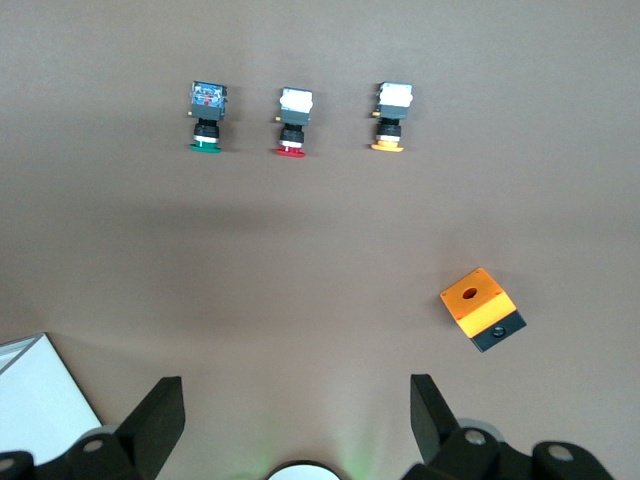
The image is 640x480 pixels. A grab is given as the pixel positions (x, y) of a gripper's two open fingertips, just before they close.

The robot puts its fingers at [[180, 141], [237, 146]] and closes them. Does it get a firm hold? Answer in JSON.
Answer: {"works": true}

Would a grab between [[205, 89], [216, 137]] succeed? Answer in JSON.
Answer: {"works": false, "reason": "too_narrow"}

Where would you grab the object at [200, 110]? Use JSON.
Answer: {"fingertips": [[187, 112], [234, 120]]}

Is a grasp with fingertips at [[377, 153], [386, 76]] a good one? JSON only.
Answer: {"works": true}

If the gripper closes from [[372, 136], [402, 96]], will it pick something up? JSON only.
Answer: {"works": false, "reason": "too_narrow"}

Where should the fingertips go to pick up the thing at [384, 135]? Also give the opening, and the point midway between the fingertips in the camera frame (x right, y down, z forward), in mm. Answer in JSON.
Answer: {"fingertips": [[363, 113], [410, 118]], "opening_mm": 58, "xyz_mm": [79, -151, 467]}

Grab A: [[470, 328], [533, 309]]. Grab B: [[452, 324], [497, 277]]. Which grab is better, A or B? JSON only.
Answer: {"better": "B", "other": "finger_hits_object"}

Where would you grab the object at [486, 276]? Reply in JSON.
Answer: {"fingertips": [[455, 329], [511, 293]]}

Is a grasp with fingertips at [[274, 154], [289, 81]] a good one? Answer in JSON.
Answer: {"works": true}

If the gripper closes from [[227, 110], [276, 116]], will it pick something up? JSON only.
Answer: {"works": false, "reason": "finger_hits_object"}

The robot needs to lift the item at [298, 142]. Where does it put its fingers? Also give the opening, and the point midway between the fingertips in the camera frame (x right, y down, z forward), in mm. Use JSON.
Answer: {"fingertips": [[268, 118], [316, 125]], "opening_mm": 58, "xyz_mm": [-36, -144, 467]}

